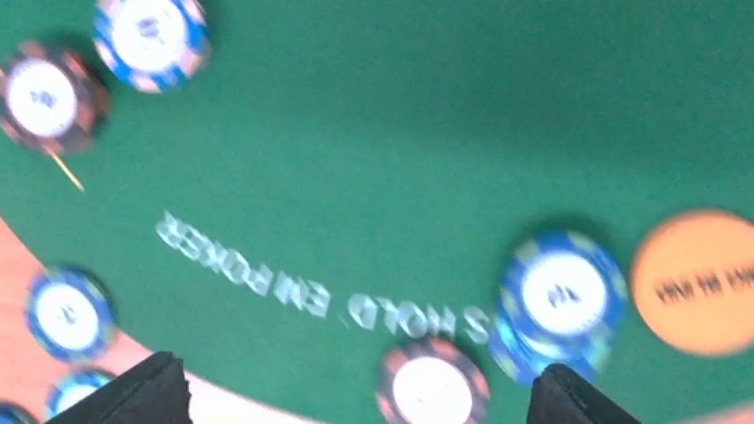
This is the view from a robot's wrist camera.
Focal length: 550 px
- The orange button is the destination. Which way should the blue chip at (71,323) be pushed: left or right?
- right
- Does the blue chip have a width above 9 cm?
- nope
